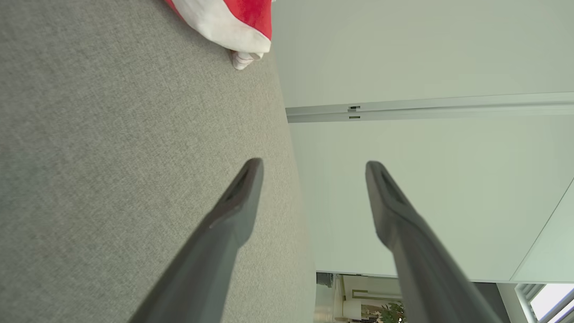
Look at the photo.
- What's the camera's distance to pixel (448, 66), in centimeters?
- 61.6 cm
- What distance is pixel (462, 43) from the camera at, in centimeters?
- 57.6 cm
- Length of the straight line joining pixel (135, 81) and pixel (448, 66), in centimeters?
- 70.6 cm
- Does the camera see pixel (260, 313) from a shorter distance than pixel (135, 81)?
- No
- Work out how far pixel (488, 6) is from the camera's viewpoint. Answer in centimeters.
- 51.7 cm
